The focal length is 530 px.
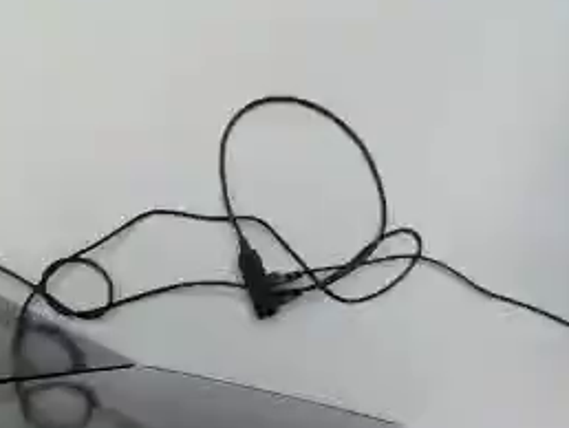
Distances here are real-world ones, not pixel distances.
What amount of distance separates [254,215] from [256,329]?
0.676 feet

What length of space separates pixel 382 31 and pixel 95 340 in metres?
0.75

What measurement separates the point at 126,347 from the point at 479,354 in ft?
2.07

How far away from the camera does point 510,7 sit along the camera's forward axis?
1.06 m

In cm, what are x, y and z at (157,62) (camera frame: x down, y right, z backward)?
(-26.2, -23.3, -105.5)

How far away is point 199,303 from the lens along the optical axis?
3.090 feet

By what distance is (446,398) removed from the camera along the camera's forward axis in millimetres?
887

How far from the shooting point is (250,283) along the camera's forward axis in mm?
930

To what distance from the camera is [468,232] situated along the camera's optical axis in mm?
963

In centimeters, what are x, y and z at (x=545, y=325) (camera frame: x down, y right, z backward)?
(19.3, 45.3, -91.8)

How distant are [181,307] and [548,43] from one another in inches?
30.97

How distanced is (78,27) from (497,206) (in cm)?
82.4

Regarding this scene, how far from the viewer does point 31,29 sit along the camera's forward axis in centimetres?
107.8

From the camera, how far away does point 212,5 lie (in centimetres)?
107.7

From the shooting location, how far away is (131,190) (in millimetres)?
997

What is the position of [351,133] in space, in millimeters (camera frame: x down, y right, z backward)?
(-132, 117, -1012)

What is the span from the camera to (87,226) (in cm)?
98.3

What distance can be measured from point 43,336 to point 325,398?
48.0 cm
